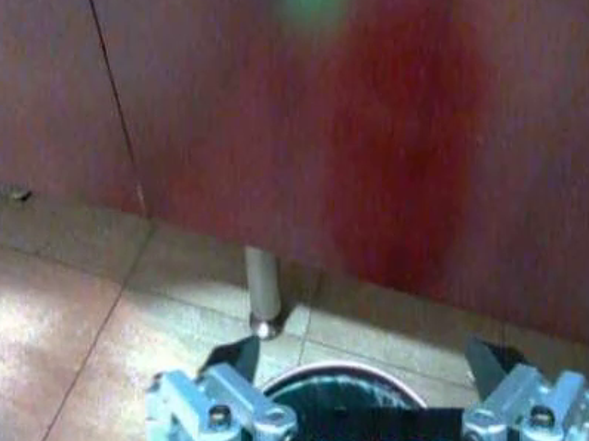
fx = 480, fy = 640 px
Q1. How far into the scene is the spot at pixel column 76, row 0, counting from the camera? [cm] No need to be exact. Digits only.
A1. 46

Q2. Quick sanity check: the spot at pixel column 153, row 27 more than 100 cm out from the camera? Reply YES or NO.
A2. NO.

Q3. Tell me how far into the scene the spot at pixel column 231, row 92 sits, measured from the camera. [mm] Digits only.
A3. 462

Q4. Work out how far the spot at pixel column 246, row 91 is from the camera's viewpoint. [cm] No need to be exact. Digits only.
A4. 45

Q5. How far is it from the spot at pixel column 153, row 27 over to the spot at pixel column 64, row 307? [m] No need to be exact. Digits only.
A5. 0.48

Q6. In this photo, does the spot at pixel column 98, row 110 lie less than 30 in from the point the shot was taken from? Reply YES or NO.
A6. YES.

